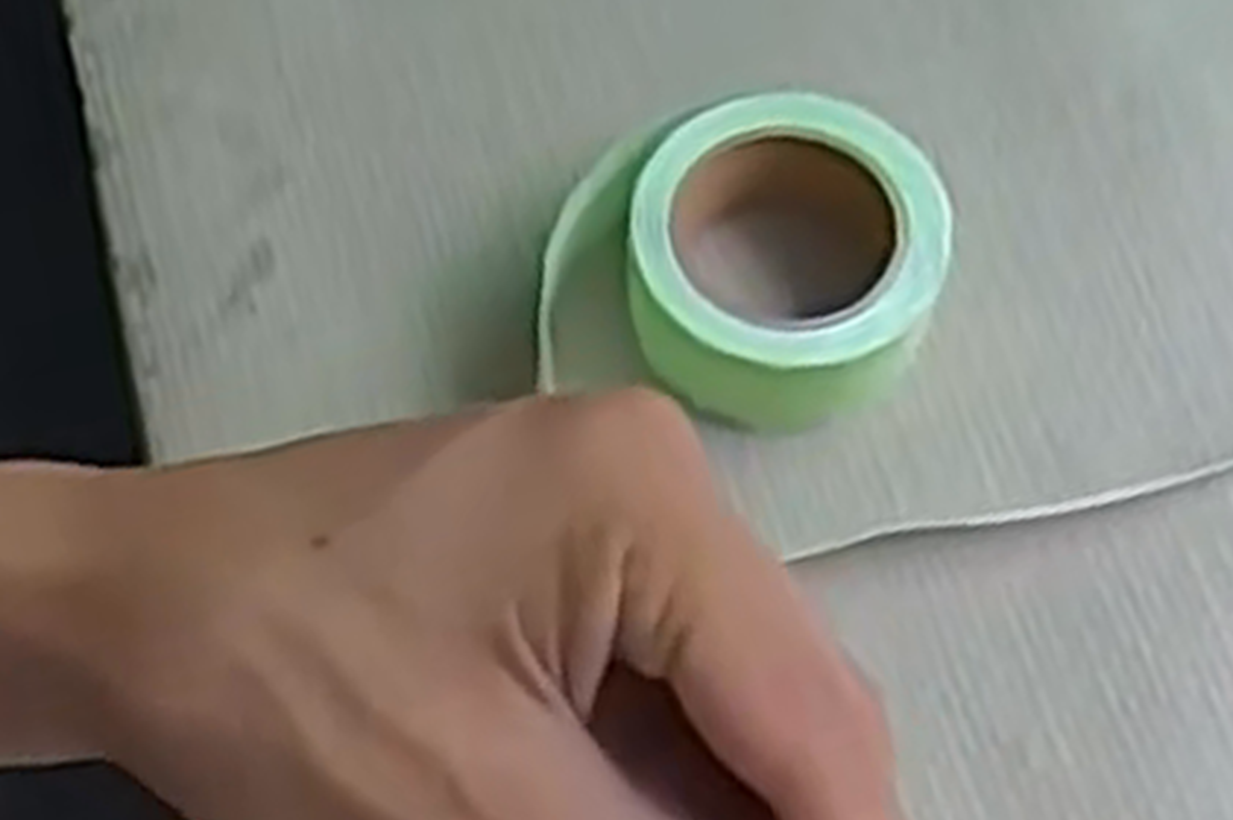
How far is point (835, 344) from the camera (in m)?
0.694
